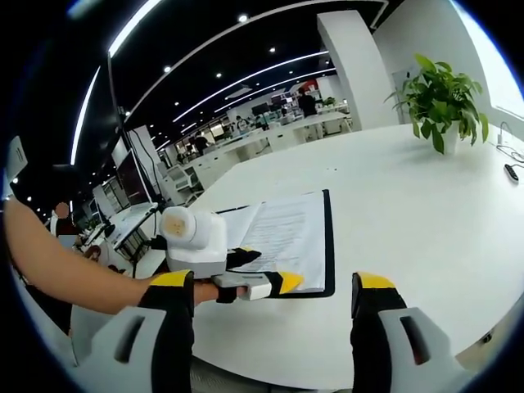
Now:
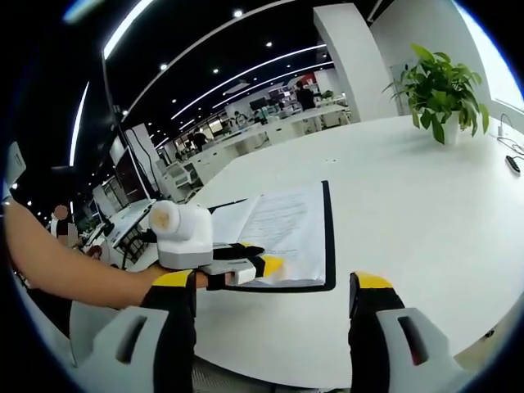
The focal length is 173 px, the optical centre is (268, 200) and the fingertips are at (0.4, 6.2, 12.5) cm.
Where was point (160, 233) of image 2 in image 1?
[172, 241]
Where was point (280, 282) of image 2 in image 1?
[282, 288]
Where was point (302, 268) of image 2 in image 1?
[304, 275]
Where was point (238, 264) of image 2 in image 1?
[252, 279]
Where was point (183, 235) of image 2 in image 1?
[198, 243]
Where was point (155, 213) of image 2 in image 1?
[168, 219]
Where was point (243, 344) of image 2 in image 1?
[248, 348]
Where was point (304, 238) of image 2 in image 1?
[305, 246]
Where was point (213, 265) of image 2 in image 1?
[224, 276]
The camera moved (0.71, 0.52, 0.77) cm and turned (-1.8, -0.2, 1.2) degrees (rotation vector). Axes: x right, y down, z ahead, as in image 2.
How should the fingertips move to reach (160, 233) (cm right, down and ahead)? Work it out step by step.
Same point in image 1: (172, 241)
Lens distortion: too large to triangulate
Estimated depth ≈ 15.0 cm
Right of the camera ≈ -11.1 cm
Down from the camera ≈ 3.4 cm
Offset = (right, down, depth) - fingertips = (-11.1, 3.4, 15.0) - (0.4, 6.2, 12.5) = (-11.5, -2.8, 2.5) cm
Between the fingers? no
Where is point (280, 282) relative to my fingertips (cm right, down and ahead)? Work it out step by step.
Same point in image 1: (282, 288)
Lens distortion: small
With the camera's turn undone = (282, 288) rotated by (1.8, 0.2, -1.2) degrees = (284, 281)
Shift in x = 284 - 280 = 4 px, too small to triangulate
Estimated depth ≈ 23.6 cm
Right of the camera ≈ 1.7 cm
Down from the camera ≈ 12.0 cm
Offset = (right, down, depth) - fingertips = (1.7, 12.0, 23.6) - (0.4, 6.2, 12.5) = (1.3, 5.8, 11.1) cm
Between the fingers? no
